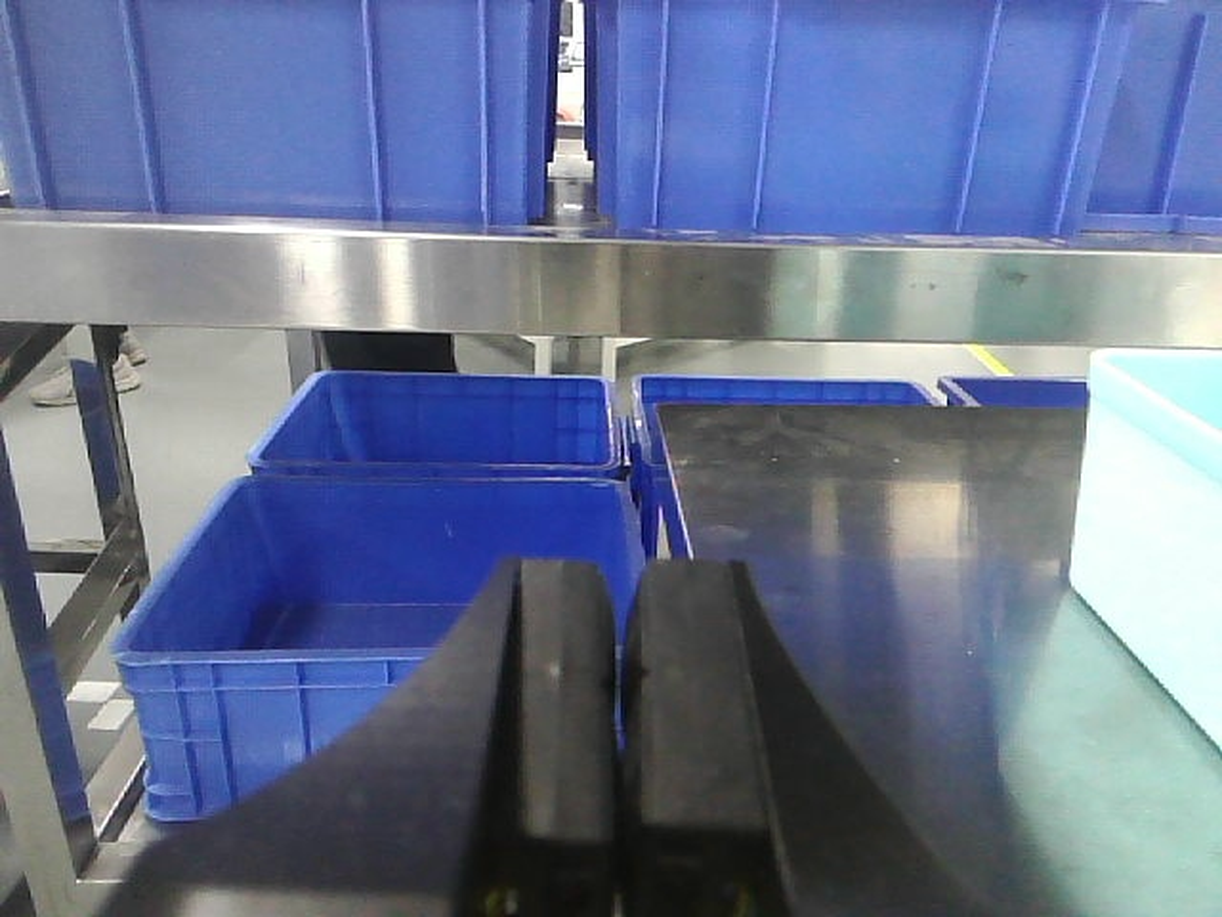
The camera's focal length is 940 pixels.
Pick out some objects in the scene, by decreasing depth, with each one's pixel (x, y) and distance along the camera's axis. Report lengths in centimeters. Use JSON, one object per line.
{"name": "blue plastic crate", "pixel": [361, 425], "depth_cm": 124.6}
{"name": "blue plastic crate", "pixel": [294, 606], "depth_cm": 97.8}
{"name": "blue plastic crate", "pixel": [1159, 170], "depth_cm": 72.7}
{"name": "blue plastic crate", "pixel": [978, 117], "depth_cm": 59.8}
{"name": "blue plastic crate", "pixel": [379, 109], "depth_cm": 57.1}
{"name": "white plastic bin", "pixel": [1146, 554], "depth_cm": 35.0}

